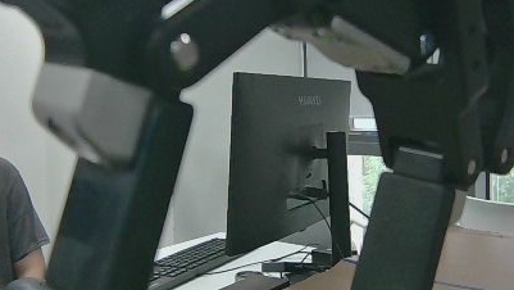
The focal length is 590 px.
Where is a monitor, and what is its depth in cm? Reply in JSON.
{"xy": [290, 119], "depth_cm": 116.6}
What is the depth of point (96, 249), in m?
0.103
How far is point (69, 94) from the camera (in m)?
0.093
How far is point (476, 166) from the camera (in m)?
0.175
